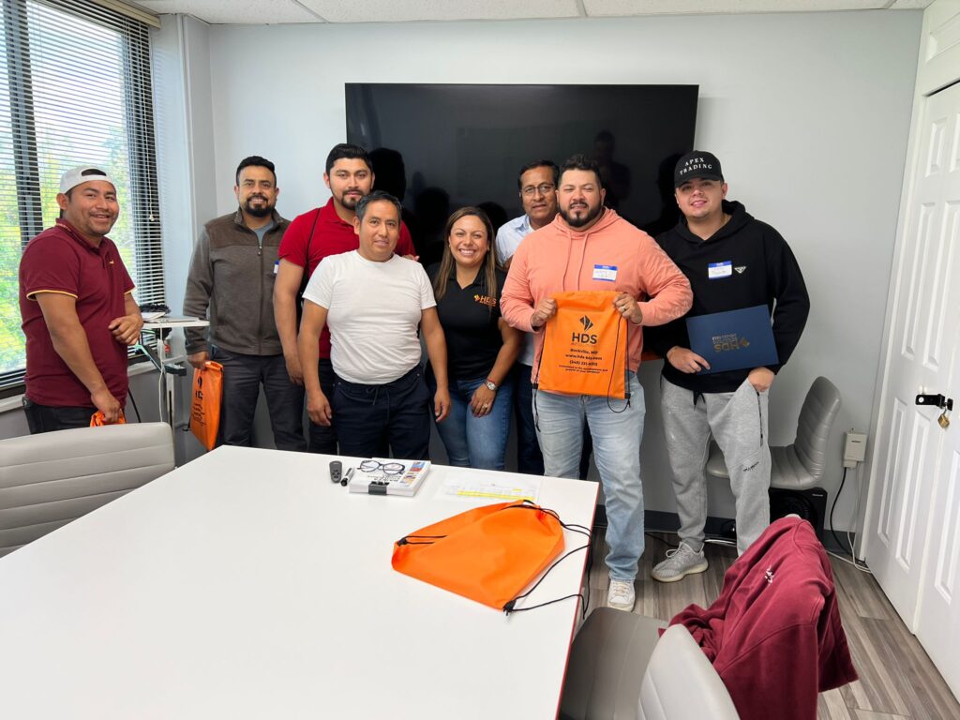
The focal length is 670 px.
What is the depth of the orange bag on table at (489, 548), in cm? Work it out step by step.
Opposite edges: (392, 551), (563, 550)
Real size ≈ 39.6 cm
Apparent size = √((563 − 392)² + (551 − 550)²) = 171 px
Distance from the camera = focal length × real size / apparent size = 670 × 39.6 / 171 = 155.2 cm
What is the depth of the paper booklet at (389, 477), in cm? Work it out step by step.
Opposite edges: (351, 475), (425, 478)
Real size ≈ 22.1 cm
Apparent size = √((425 − 351)² + (478 − 475)²) = 74 px
Distance from the camera = focal length × real size / apparent size = 670 × 22.1 / 74 = 200.1 cm
